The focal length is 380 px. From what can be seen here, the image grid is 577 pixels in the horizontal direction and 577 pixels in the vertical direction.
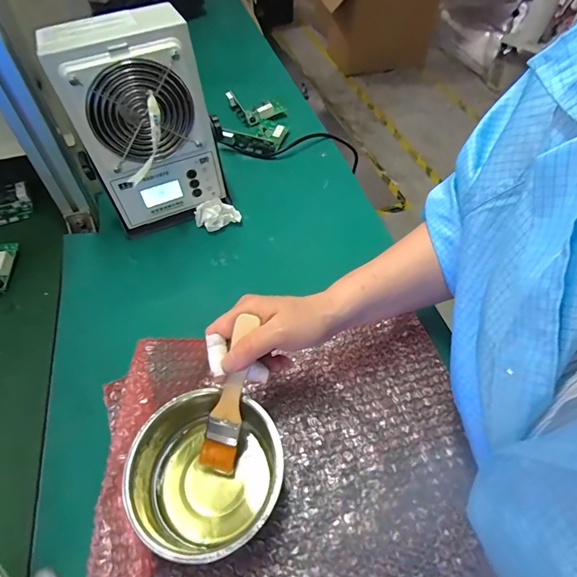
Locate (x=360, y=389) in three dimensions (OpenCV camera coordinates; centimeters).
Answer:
(7.6, 10.7, 40.2)

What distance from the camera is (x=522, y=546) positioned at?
172 millimetres

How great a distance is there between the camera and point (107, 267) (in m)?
0.515

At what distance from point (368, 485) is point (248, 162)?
0.523 m

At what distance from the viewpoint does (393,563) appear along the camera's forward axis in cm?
31.1

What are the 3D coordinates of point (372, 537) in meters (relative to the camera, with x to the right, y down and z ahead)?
(0.070, 0.210, 0.321)

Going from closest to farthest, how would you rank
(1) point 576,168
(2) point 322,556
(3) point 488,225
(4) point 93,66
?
(1) point 576,168 < (3) point 488,225 < (2) point 322,556 < (4) point 93,66

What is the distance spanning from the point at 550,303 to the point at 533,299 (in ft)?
0.036

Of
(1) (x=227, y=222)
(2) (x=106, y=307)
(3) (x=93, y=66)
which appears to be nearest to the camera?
(3) (x=93, y=66)

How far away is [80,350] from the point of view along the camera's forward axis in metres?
0.468

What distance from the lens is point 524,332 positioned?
0.618ft

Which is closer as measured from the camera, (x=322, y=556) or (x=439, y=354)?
(x=322, y=556)

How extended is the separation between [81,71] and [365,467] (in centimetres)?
47.0

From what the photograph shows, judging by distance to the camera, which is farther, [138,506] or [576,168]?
[138,506]

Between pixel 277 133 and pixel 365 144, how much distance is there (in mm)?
1627

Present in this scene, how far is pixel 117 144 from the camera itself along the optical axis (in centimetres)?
43.7

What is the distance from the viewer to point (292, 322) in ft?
0.982

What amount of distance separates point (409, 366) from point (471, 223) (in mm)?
186

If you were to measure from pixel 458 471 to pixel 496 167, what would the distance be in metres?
0.267

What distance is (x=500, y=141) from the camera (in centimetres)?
26.3

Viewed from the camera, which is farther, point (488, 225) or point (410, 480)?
point (410, 480)

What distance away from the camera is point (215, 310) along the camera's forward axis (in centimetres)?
54.0

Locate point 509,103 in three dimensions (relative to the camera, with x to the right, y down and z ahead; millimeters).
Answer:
(187, -157, 320)
